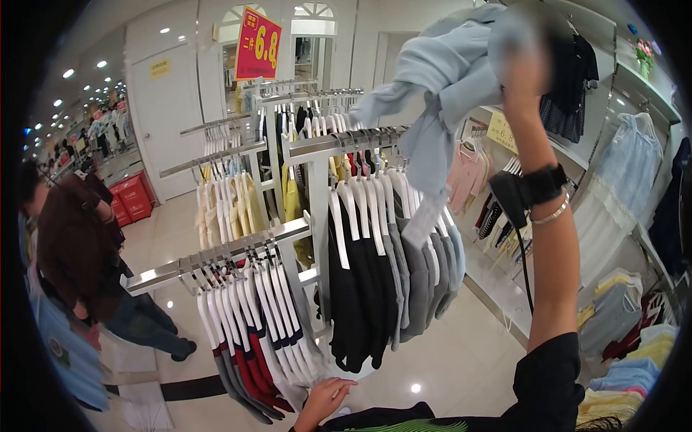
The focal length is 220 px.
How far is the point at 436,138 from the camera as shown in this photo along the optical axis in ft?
0.935

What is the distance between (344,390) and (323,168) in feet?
1.389

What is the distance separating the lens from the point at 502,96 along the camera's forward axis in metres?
0.192

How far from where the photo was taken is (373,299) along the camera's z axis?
347 millimetres

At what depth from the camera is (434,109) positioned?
0.843 feet

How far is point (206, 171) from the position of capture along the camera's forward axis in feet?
2.166

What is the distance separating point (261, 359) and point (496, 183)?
0.500m

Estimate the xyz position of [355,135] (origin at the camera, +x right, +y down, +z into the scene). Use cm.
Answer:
(-0.6, -12.1, 33.8)

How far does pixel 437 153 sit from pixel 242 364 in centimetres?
51.4

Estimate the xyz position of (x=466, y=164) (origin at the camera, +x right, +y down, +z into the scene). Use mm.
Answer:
(822, -372, 1555)

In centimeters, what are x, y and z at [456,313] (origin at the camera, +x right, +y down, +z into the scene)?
(76.3, 79.7, 150.7)

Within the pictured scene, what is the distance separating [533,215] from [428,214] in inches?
6.96

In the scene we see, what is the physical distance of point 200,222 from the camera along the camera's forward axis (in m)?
0.599

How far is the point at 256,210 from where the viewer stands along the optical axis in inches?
32.26

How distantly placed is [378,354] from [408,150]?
1.236ft

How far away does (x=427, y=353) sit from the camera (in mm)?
1410

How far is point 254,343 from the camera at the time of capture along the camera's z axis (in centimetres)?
35.6
